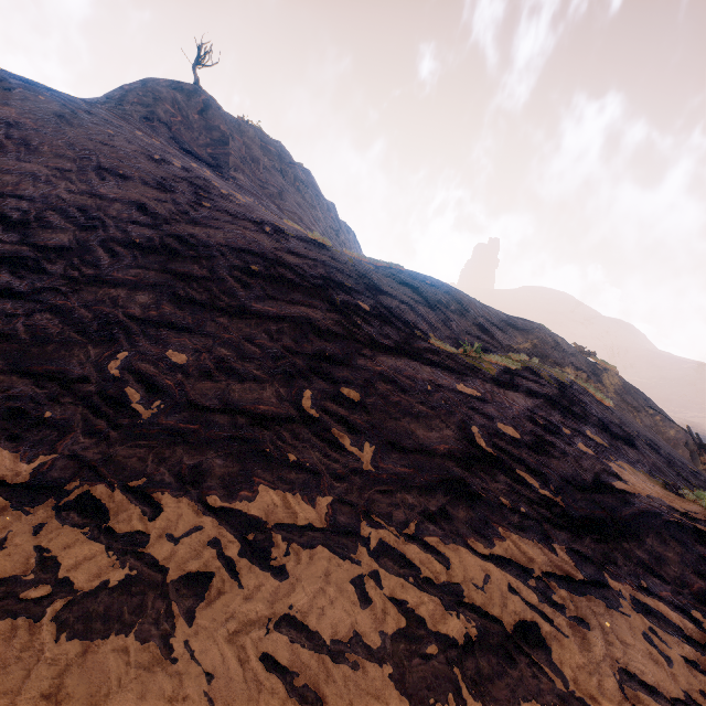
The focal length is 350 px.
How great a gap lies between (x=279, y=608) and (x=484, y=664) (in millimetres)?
1731

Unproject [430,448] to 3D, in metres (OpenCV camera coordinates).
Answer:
(1.22, 1.50, 5.54)

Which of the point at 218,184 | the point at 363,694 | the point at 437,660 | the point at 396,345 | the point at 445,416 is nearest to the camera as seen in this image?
the point at 363,694

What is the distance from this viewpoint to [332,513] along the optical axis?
396cm

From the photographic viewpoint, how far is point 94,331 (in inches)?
237

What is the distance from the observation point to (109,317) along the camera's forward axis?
21.1ft

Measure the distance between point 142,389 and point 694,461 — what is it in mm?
21111

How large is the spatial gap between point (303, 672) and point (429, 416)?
4268mm

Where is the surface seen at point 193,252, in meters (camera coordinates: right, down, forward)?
(-4.13, -2.62, 9.16)

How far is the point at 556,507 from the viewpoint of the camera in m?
5.12

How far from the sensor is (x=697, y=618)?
407cm

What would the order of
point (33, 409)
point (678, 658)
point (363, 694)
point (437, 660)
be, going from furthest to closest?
point (33, 409) > point (678, 658) > point (437, 660) > point (363, 694)

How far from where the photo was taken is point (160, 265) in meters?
8.27

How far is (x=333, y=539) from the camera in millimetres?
3641

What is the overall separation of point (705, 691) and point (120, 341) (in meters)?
8.29

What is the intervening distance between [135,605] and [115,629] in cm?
19

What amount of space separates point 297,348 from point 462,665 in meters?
5.33

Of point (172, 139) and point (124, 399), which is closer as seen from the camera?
point (124, 399)

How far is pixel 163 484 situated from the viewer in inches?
149

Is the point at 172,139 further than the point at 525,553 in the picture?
Yes

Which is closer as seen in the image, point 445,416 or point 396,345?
point 445,416

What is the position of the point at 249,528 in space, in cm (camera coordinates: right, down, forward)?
(-104, 178, 356)

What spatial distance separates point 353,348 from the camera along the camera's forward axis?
7477mm
